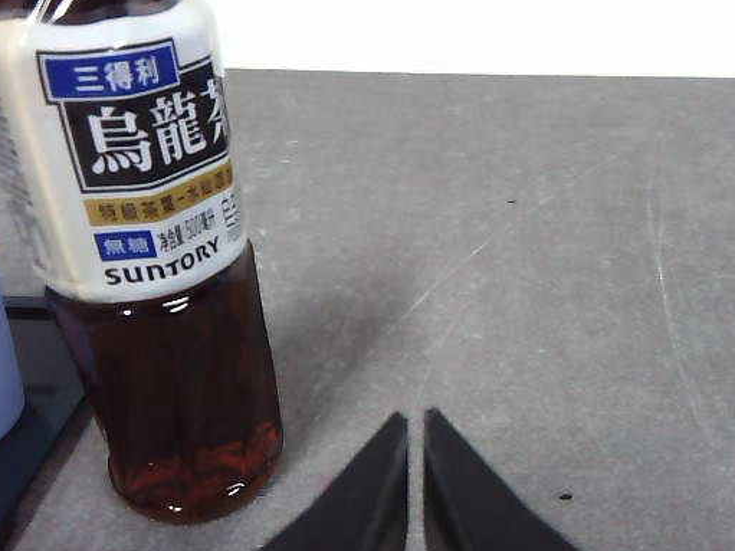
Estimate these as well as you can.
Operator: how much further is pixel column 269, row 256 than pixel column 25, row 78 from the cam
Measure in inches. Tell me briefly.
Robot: I'd say 9.3 inches.
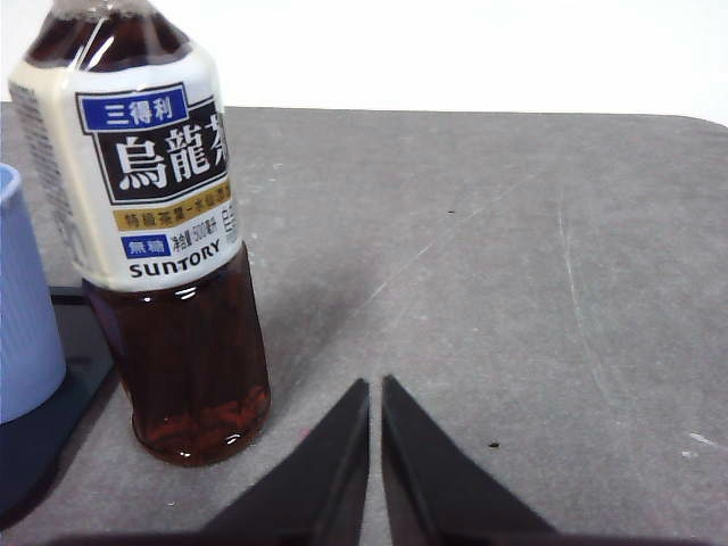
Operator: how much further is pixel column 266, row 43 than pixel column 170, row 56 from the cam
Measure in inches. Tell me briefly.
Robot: I'd say 19.2 inches.
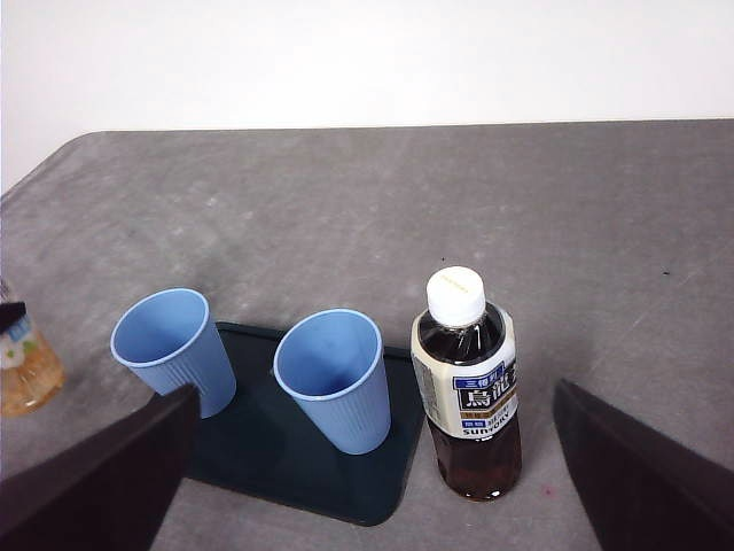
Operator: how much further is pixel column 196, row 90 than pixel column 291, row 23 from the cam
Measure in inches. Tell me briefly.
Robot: I'd say 5.0 inches.
